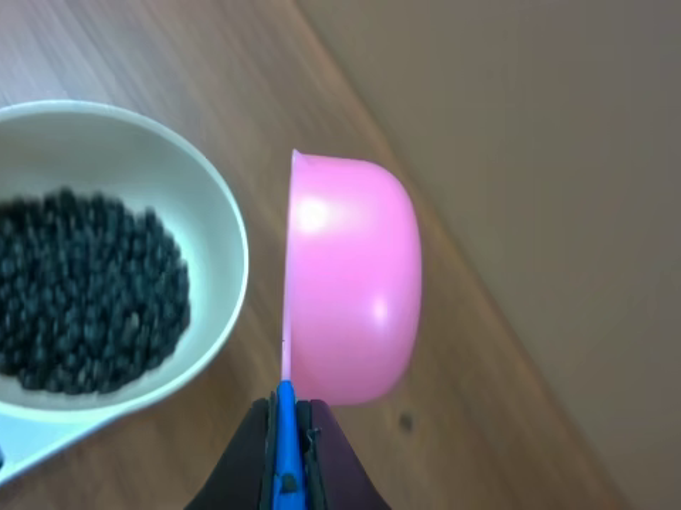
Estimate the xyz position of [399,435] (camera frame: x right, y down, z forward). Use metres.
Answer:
(0.046, 0.145, 0.376)

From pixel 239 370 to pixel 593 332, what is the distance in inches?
12.10

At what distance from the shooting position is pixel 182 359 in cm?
25.3

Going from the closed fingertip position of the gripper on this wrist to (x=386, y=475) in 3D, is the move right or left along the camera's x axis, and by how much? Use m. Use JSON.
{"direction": "right", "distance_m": 0.045}

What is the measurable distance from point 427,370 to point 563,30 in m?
0.285

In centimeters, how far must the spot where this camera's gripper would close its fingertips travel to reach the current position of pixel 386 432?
30.0

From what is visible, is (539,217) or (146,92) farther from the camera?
(539,217)

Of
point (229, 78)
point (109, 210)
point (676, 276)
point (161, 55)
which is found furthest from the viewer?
point (229, 78)

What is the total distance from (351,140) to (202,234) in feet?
0.769

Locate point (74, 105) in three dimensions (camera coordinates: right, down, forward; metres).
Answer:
(-0.147, -0.083, 0.239)

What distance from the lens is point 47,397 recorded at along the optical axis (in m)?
0.216

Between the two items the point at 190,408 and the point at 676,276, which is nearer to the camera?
the point at 190,408

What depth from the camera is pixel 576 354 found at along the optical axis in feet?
1.451

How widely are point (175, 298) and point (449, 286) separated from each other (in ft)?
0.902

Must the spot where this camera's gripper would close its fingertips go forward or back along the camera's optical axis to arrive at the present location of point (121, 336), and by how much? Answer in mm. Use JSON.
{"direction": "forward", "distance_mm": 153}

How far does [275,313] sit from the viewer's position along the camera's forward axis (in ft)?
1.193

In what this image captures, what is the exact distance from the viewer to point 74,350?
0.234m

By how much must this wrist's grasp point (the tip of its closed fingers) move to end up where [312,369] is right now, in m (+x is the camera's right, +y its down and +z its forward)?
(0.003, -0.006, 0.021)

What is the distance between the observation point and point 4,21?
13.45 inches

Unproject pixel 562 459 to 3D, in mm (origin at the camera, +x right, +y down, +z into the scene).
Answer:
(204, 190, 448)

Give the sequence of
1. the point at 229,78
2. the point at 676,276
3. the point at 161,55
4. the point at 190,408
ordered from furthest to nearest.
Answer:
the point at 229,78
the point at 161,55
the point at 676,276
the point at 190,408

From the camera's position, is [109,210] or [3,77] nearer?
[109,210]

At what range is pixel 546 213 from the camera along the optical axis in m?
0.413

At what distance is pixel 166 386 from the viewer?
0.689 feet

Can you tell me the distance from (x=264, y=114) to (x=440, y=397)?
0.304m

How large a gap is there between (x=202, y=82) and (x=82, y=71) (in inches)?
3.98

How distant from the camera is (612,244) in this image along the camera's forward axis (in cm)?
38.4
